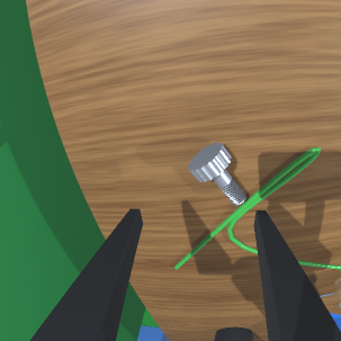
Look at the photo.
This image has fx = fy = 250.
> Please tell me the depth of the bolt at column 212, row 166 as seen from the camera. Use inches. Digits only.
6.2
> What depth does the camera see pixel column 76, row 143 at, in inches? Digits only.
8.0
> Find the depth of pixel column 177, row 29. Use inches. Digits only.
5.6
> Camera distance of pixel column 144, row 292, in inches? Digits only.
12.2
